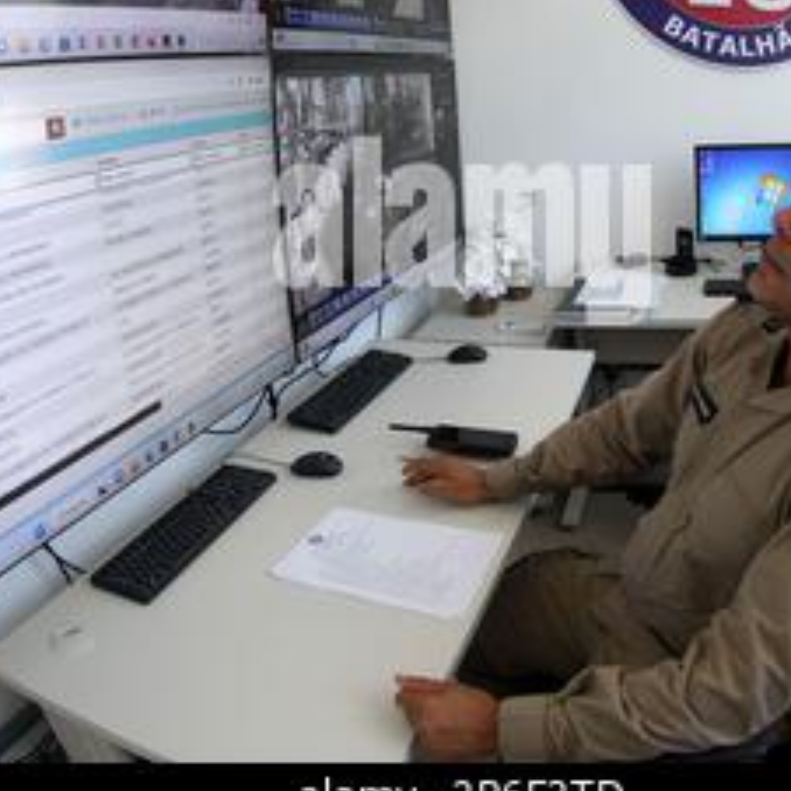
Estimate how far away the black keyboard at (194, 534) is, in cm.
142.4
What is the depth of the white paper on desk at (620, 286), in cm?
286.5
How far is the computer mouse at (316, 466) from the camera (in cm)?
163.8
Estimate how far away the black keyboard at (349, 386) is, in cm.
200.1
